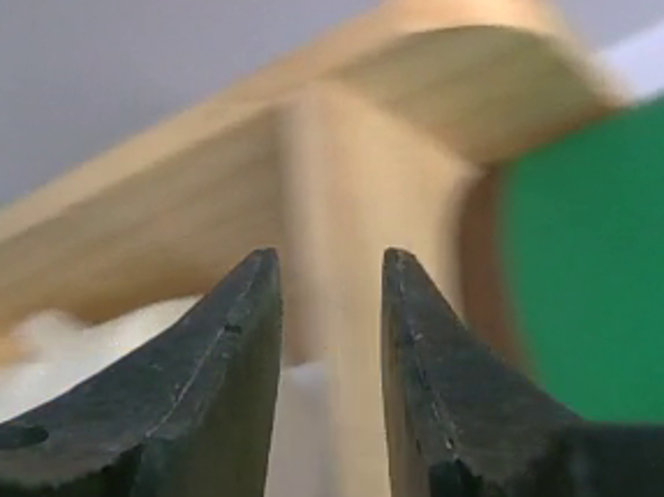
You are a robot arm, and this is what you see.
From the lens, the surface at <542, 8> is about 23.6 cm away.
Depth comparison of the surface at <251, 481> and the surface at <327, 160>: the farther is the surface at <327, 160>.
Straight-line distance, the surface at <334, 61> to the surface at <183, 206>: 8.4 cm.
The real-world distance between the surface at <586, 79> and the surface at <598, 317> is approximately 7.2 cm.
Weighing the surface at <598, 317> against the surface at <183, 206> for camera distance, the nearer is the surface at <598, 317>.
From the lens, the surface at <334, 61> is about 23.5 cm away.
